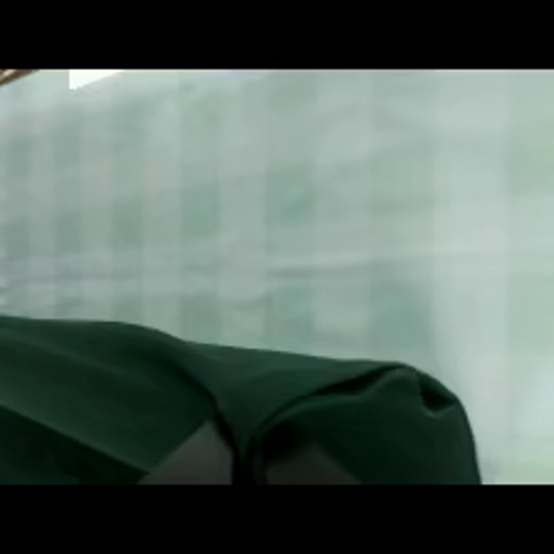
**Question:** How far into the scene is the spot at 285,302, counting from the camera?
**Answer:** 38.6 cm.

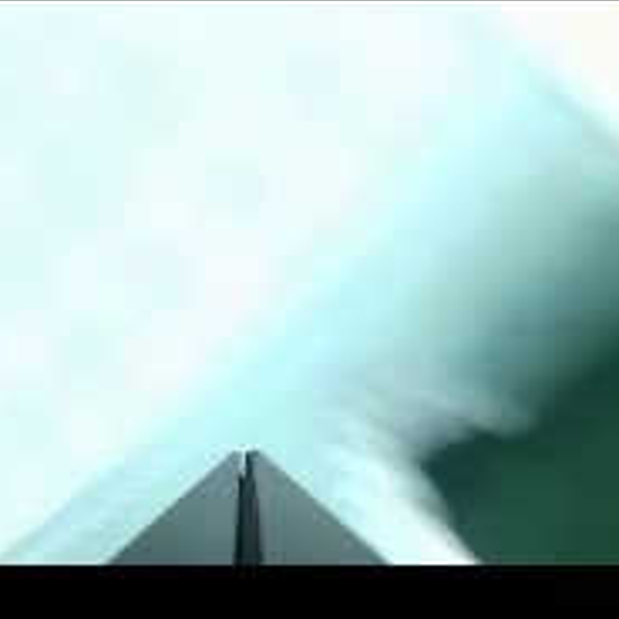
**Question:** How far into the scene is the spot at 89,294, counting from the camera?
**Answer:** 50.0 cm.

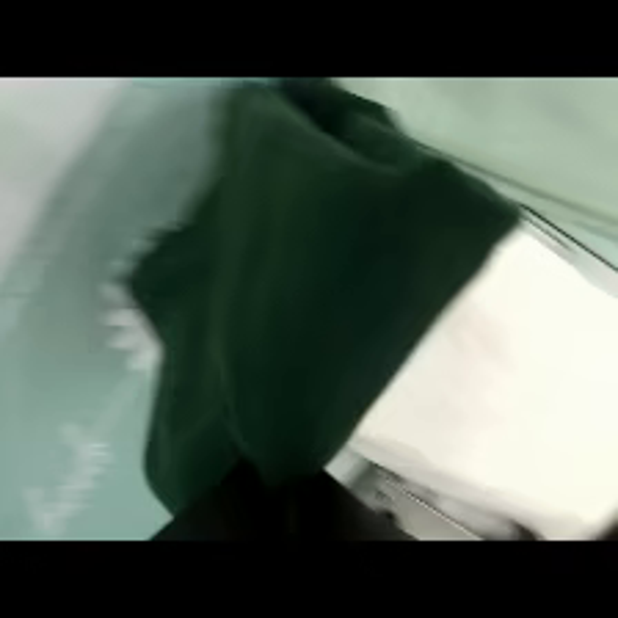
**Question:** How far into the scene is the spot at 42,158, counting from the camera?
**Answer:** 48.5 cm.

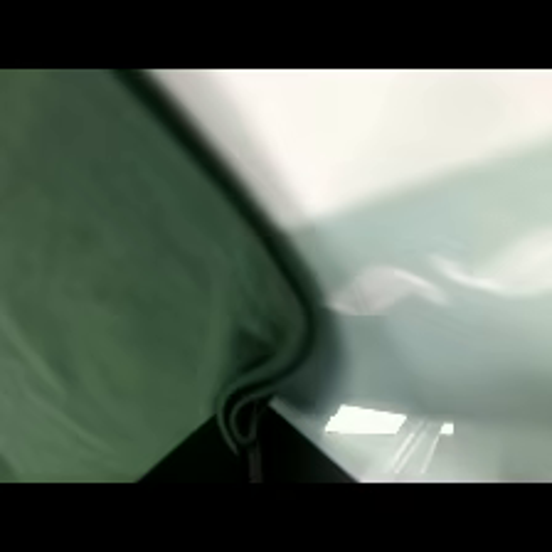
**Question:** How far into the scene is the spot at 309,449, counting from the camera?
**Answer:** 15.1 cm.

